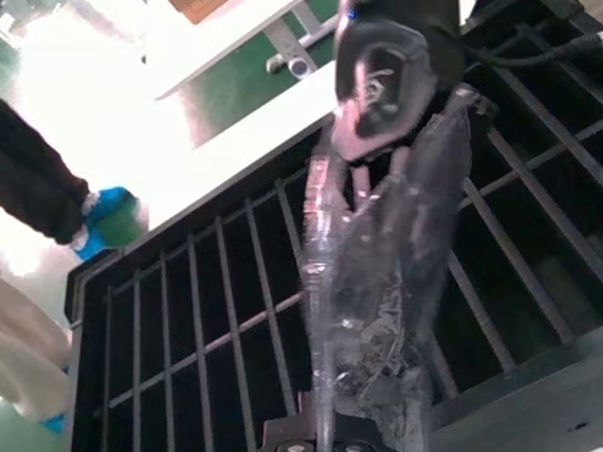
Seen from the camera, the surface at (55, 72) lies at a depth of four hundred thirty-two centimetres.
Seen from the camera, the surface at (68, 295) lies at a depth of sixty-three centimetres.
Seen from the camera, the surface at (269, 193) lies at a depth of fifty-nine centimetres.
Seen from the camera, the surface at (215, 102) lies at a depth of two hundred sixty-six centimetres.
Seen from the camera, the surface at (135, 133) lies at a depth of two hundred ninety-three centimetres.
